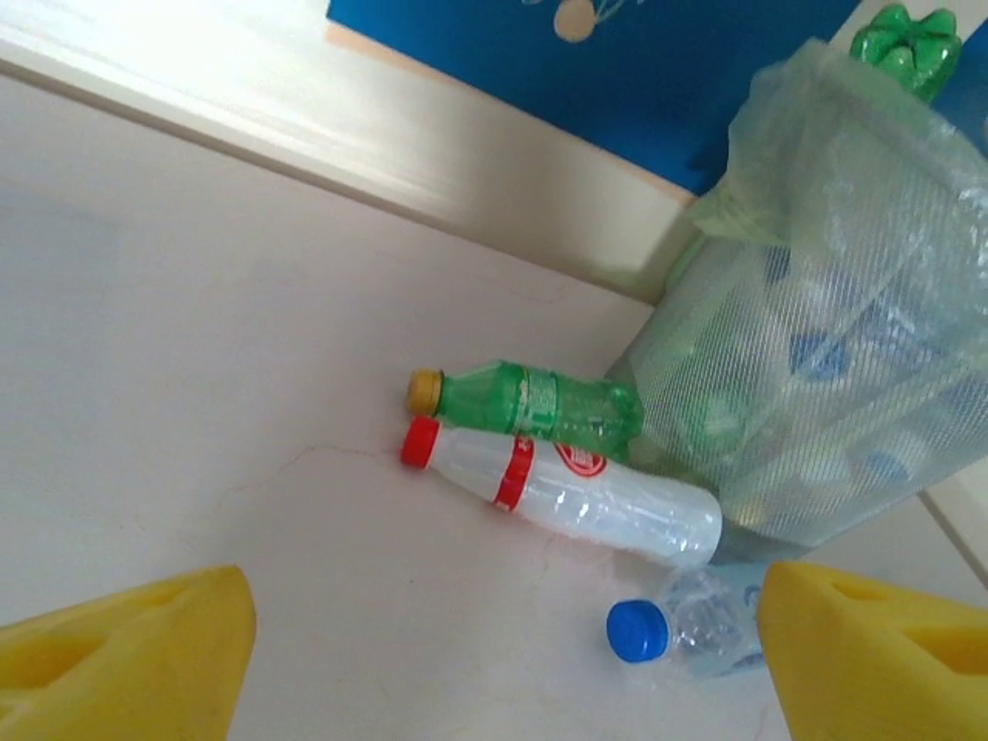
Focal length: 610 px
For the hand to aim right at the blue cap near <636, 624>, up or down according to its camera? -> down
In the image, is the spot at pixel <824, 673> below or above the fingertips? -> below
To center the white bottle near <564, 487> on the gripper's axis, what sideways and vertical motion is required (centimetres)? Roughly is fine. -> right: 4cm and down: 15cm
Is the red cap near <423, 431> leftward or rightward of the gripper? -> left
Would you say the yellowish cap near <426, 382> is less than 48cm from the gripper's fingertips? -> yes
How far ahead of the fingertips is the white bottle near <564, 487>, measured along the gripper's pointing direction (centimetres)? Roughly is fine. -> 23cm
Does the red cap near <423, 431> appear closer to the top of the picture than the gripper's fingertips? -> yes
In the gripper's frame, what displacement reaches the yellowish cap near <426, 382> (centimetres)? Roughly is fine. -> left: 5cm, down: 10cm and forward: 28cm
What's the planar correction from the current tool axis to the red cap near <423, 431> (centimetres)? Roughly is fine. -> left: 5cm and down: 12cm
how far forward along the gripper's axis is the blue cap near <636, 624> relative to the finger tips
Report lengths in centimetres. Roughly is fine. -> 17cm
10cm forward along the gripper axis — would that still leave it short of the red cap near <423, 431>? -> yes
